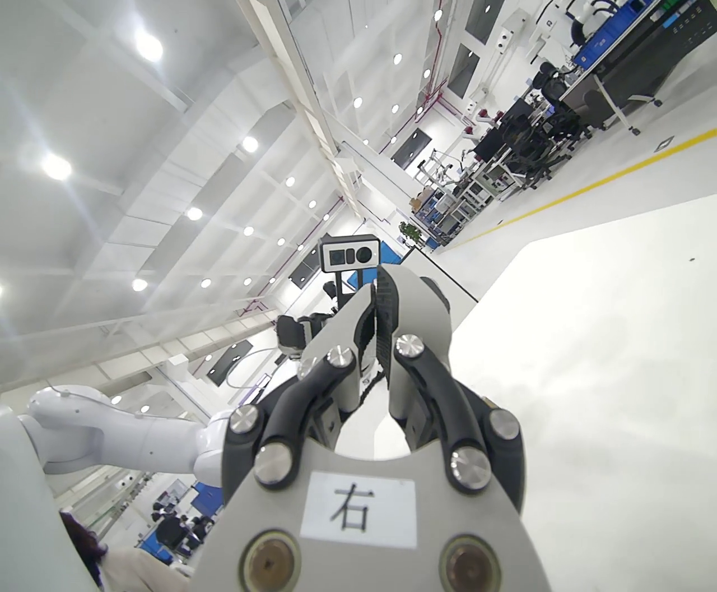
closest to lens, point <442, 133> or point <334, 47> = point <334, 47>
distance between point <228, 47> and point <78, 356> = 5.25 m
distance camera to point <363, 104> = 5.85 m
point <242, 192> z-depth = 4.99 m
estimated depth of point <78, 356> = 4.04 m
